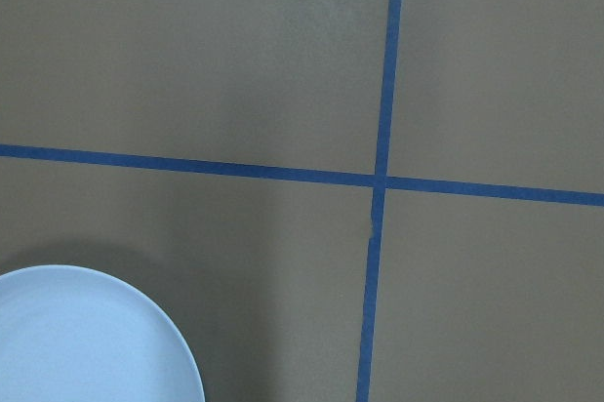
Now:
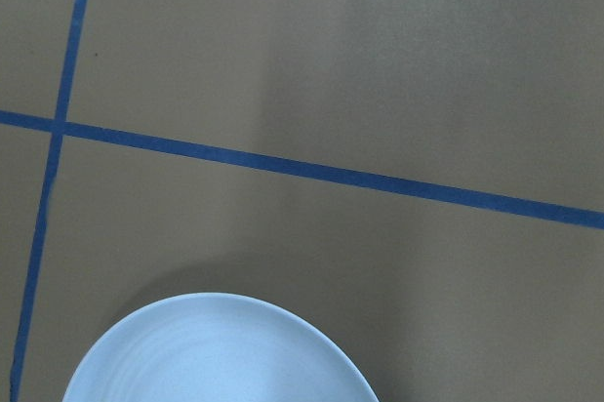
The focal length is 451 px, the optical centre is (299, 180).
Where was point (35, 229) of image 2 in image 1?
out of view
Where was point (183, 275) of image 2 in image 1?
[25, 258]
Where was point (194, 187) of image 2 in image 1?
[31, 182]
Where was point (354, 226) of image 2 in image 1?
[165, 204]
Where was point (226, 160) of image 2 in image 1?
[58, 158]
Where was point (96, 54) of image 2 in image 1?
out of view
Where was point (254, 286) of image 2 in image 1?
[86, 261]
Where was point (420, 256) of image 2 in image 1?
[217, 223]
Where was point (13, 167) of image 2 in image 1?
out of view
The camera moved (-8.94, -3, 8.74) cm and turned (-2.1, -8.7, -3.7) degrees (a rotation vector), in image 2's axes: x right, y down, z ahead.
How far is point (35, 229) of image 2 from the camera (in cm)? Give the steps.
Match in image 1: out of view, so can't triangulate
Depth ≈ 33.7 cm
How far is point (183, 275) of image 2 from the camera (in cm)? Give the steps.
Match in image 1: (25, 258)
Lens distortion: small
Corrected for the turn = (25, 258) rotated by (2.1, 8.7, 3.7) degrees = (109, 222)
Disparity in x = 109 - 183 = -74 px
Pixels from centre = 109 - 299 = -190 px
Depth = (focal length · move right - pixels from centre · move ahead) / disparity = (451 · (-8.94) - (-190) · 8.74) / (-74) = (-4031.94 - (-1660.6)) / (-74) = -2371.34 / (-74) = 32.0 cm
